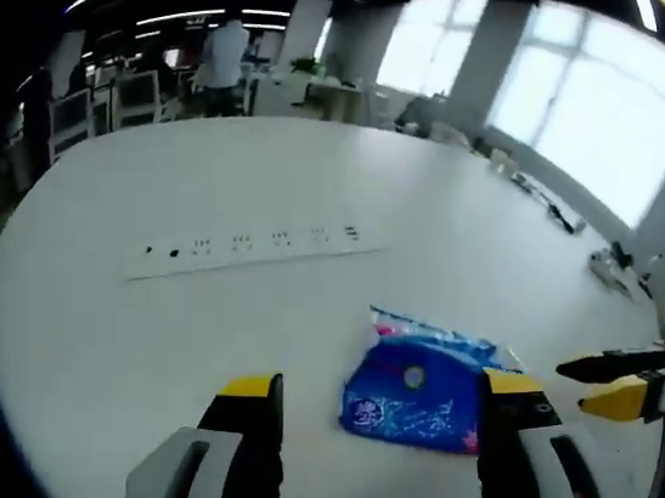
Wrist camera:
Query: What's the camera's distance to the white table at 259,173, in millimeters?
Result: 384
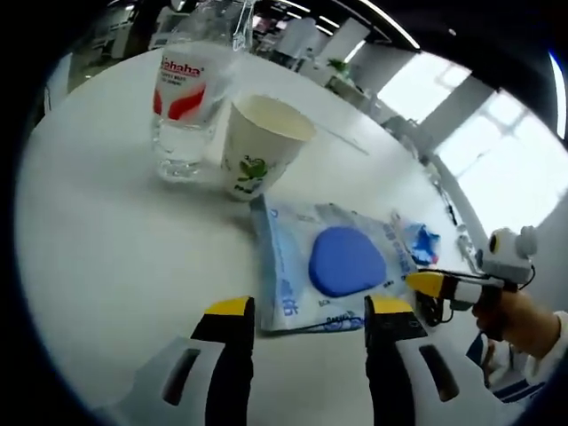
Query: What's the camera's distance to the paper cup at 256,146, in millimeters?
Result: 120
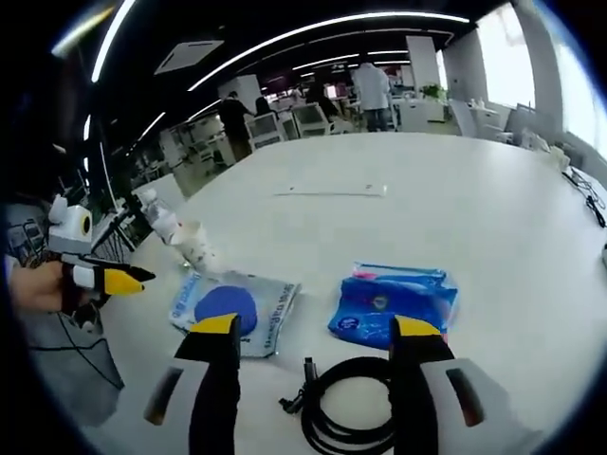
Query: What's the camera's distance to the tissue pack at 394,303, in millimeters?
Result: 198
